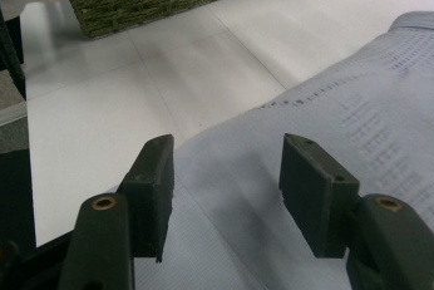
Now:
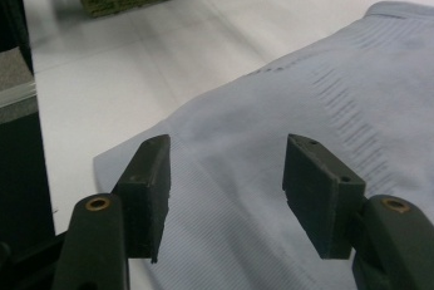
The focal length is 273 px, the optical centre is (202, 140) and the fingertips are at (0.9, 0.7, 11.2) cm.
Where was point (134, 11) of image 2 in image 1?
[135, 29]
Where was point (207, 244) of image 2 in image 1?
out of view
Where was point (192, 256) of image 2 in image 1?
out of view
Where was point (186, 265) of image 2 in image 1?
out of view
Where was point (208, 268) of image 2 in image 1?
out of view
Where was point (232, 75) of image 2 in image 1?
[242, 99]
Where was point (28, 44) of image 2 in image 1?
[21, 71]
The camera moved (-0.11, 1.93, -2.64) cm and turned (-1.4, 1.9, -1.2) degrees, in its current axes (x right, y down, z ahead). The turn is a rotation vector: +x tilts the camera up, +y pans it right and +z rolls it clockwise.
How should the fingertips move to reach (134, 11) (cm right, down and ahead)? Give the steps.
Same point in image 1: (135, 29)
Lens distortion: small
Corrected for the turn = (135, 29) rotated by (1.4, -1.9, 1.2) degrees = (127, 19)
Disparity in y = 19 - 11 = 8 px, too small to triangulate
Depth by eye ≈ 30.7 cm
Right of the camera = (x - centre x) × depth / focal length = (134 - 202) × 30.7 / 273 = -7.6 cm
Down from the camera = (y - centre y) × depth / focal length = (11 - 140) × 30.7 / 273 = -14.5 cm
From the fingertips = (right, down, depth) - fingertips = (-7.6, -14.5, 30.7) - (0.9, 0.7, 11.2) = (-8.5, -15.2, 19.5) cm
Is that point where the fingertips would close? no
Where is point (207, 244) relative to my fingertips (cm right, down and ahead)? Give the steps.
Same point in image 1: out of view, so can't triangulate
Depth by eye ≈ 15.1 cm
Right of the camera = (x - centre x) × depth / focal length = (207 - 202) × 15.1 / 273 = 0.3 cm
Down from the camera = (y - centre y) × depth / focal length = (244 - 140) × 15.1 / 273 = 5.8 cm
From the fingertips = (right, down, depth) - fingertips = (0.3, 5.8, 15.1) - (0.9, 0.7, 11.2) = (-0.6, 5.1, 3.9) cm
Is that point where the fingertips would close? no
